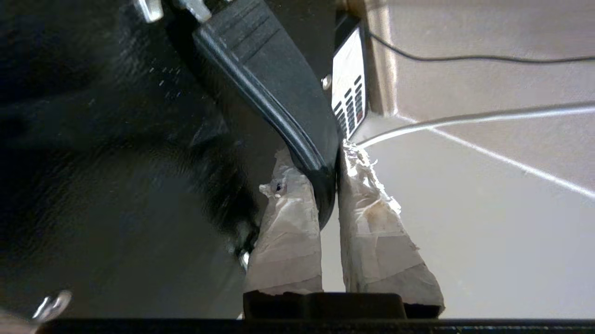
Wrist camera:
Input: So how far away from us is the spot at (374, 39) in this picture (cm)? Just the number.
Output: 35
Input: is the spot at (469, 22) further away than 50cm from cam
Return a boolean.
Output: False
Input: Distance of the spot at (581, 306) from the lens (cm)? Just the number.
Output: 35
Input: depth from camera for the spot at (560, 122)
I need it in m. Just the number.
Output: 0.30
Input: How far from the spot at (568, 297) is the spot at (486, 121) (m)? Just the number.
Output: 0.23
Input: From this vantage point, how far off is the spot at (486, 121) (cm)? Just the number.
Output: 37
